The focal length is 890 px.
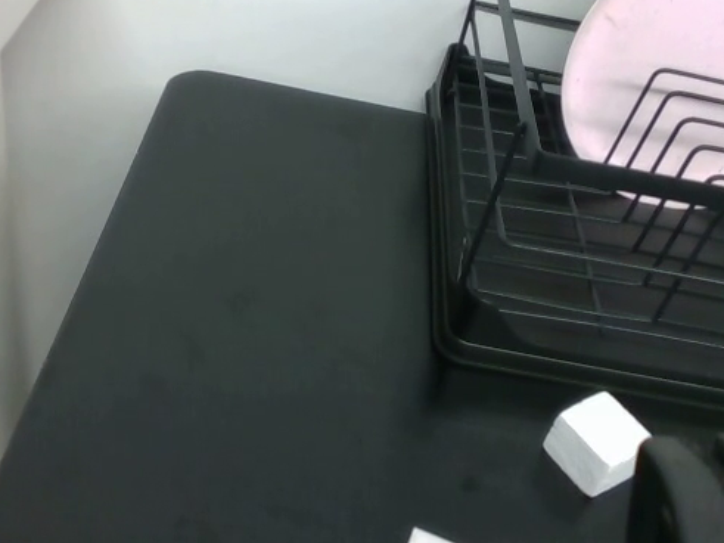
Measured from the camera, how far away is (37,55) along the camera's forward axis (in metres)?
0.72

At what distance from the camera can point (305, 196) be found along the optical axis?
581mm

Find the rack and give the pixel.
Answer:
(510,176)

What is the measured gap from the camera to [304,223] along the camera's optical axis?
55.8 centimetres

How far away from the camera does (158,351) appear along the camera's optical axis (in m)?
0.45

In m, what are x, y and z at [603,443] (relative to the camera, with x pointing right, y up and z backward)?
(0.114, -0.081, -0.421)

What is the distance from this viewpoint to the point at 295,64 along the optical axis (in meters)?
0.73

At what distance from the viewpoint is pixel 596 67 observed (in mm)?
619

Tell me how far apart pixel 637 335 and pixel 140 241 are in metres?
0.29

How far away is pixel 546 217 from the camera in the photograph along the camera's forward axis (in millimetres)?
594

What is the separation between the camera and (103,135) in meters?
0.77

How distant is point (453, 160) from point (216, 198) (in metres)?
0.16

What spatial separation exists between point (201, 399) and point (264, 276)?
0.10 m

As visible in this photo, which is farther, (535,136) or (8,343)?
(8,343)

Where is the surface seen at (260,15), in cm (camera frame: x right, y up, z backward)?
(-8.0, 20.1, -70.1)

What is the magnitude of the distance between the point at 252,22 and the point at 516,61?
29.6 cm

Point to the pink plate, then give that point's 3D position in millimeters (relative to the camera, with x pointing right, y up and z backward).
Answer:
(693, 58), at (226, 146, -615)

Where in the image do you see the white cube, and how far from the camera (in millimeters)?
[597,441], 421 millimeters

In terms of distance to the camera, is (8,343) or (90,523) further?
(8,343)

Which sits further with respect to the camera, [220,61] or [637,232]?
[220,61]
